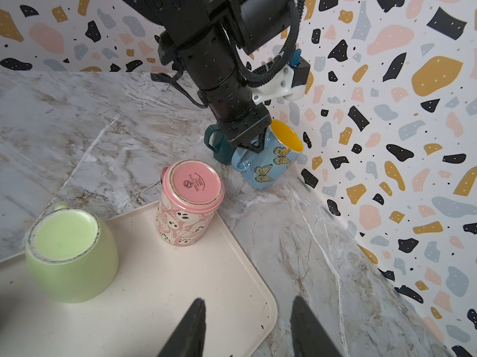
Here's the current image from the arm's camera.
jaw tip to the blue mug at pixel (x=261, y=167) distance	32.4 centimetres
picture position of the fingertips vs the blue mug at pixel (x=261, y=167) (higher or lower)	lower
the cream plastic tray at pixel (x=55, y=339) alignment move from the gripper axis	left: 21.9 centimetres, down: 16.6 centimetres
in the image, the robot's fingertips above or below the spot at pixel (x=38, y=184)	below
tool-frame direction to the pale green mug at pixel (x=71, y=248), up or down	down
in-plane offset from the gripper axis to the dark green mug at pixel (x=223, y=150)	left: 5.2 centimetres, down: 5.7 centimetres
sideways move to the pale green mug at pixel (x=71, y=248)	left: 17.3 centimetres
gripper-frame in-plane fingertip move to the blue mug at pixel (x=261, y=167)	right: 2.7 centimetres, down: 6.4 centimetres
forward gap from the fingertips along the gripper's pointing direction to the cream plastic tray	8.3 centimetres
